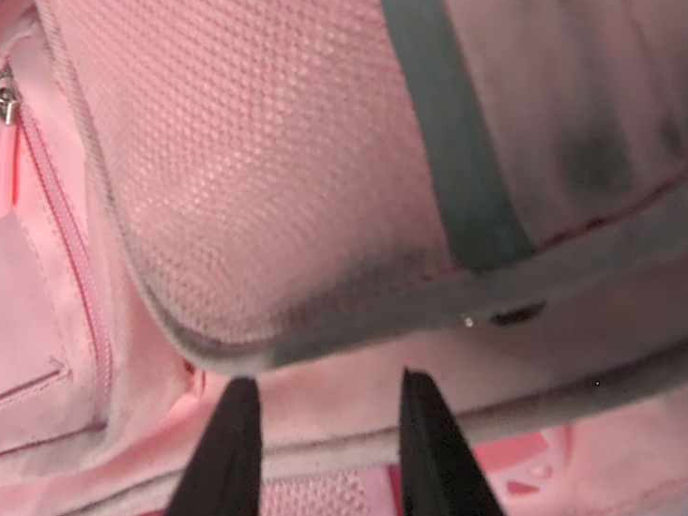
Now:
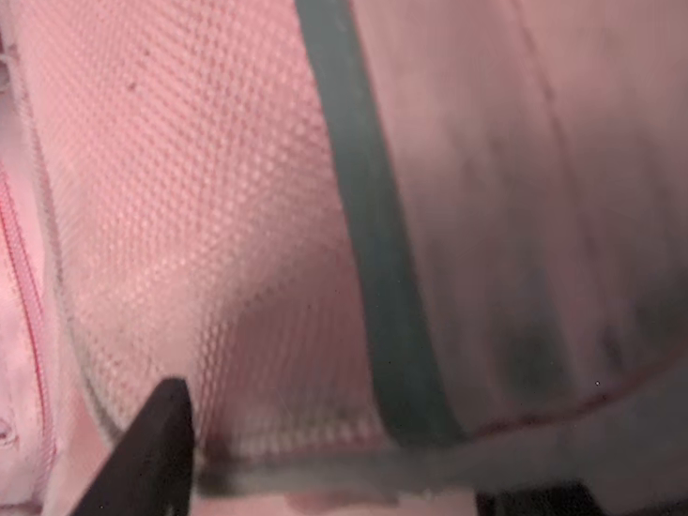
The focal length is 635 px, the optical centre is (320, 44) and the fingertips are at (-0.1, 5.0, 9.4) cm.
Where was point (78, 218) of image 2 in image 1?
[126, 132]
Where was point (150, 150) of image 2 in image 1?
[196, 51]
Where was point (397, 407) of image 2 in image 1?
[466, 235]
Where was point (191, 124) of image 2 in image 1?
[236, 19]
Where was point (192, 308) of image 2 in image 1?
[251, 195]
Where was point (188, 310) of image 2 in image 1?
[246, 198]
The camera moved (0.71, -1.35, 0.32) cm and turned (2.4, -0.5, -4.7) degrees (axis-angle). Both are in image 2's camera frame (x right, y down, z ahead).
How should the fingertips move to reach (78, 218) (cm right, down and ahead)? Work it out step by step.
Match in image 1: (126, 132)
Lens distortion: small, but non-square pixels can throw off triangulation
Estimated depth ≈ 12.2 cm
Right of the camera ≈ -4.7 cm
Down from the camera ≈ 3.1 cm
From the fingertips = (right, down, depth) − fingertips = (-4.7, 3.1, 12.2) − (-0.1, 5.0, 9.4) = (-4.6, -1.9, 2.8) cm
Is that point where the fingertips would close? no
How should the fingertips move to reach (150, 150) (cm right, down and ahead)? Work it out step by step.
Match in image 1: (196, 51)
Lens distortion: small, but non-square pixels can throw off triangulation
Estimated depth ≈ 10.7 cm
Right of the camera = (x − centre x) × depth / focal length = (150 − 320) × 10.7 / 635 = -2.9 cm
Down from the camera = (y − centre y) × depth / focal length = (150 − 44) × 10.7 / 635 = 1.8 cm
From the fingertips = (right, down, depth) − fingertips = (-2.9, 1.8, 10.7) − (-0.1, 5.0, 9.4) = (-2.8, -3.2, 1.3) cm
Is that point where the fingertips would close? no
